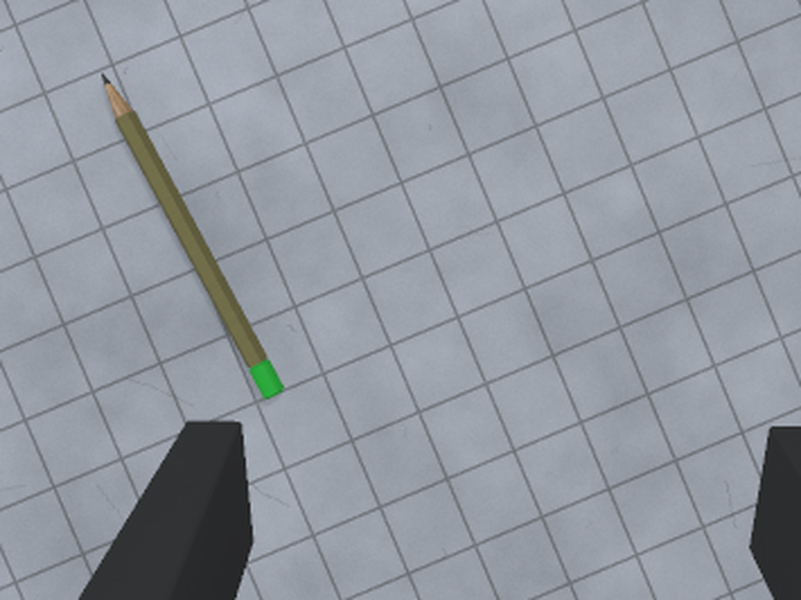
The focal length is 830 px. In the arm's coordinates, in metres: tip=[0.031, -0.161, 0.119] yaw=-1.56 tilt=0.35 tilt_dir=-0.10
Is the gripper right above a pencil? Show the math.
Pencil: at (195, 244)
Going straight down, the gripper lands at: (448, 323)
Gap right in the picture ≈ -0.094 m
Gap up in the picture ≈ 0.031 m
Picture right, in the arm's axes = (cos(yaw), sin(yaw)) = (cos(-1.56), sin(-1.56)) = (0.011, -1.000)
Picture up, in the arm's axes = (-sin(yaw), cos(yaw)) = (1.000, 0.011)
Move = gap right * picture right + gap up * picture up = -0.094 * (0.011, -1.000) + 0.031 * (1.000, 0.011) = (0.030, 0.094) m
Goal = tip + move = (0.031, -0.161) + (0.030, 0.094) = (0.061, -0.067) m
Length of the move = sqrt(0.030^2 + 0.094^2) = 0.099 m
Lined up (within 0.02 m)? 0.099 >= 0.02, so no
